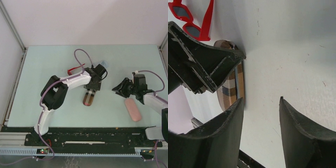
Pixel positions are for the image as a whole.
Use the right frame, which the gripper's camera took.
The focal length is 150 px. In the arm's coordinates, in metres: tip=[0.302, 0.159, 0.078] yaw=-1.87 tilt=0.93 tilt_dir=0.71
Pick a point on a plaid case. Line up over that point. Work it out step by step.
Plaid case: at (234, 87)
Going straight down, the gripper lands at: (302, 81)
Gap right in the picture ≈ -0.120 m
Gap up in the picture ≈ -0.044 m
Picture right, in the arm's axes = (cos(yaw), sin(yaw)) = (cos(-1.87), sin(-1.87)) = (-0.295, -0.956)
Picture up, in the arm's axes = (-sin(yaw), cos(yaw)) = (0.956, -0.295)
Move = gap right * picture right + gap up * picture up = -0.120 * (-0.295, -0.956) + (-0.044) * (0.956, -0.295) = (-0.007, 0.128) m
Target = tip + move = (0.302, 0.159) + (-0.007, 0.128) = (0.295, 0.287) m
Length of the move = sqrt((-0.007)^2 + 0.128^2) = 0.128 m
Lined up to begin with (within 0.02 m)? 0.128 >= 0.02, so no
